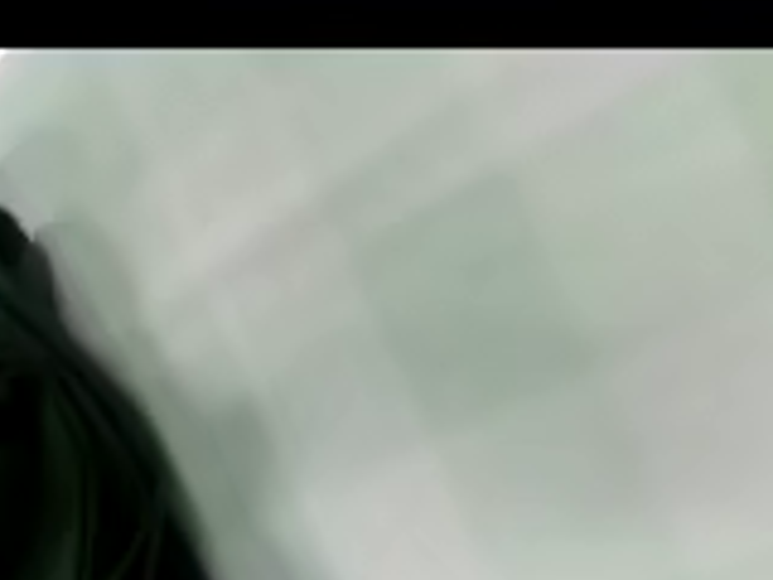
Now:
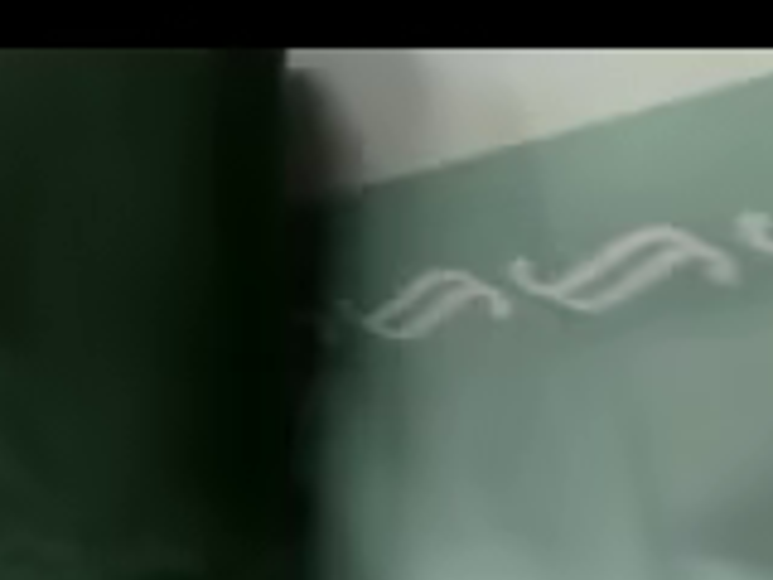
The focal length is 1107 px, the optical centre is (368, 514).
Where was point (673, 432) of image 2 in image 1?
out of view
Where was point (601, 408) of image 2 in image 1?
out of view
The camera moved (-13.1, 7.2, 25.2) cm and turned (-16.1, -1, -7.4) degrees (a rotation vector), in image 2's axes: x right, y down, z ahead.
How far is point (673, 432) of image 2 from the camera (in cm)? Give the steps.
In image 1: out of view, so can't triangulate
Depth by eye ~ 16.3 cm
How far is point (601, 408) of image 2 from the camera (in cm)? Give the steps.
In image 1: out of view, so can't triangulate
Depth by eye ~ 16.9 cm
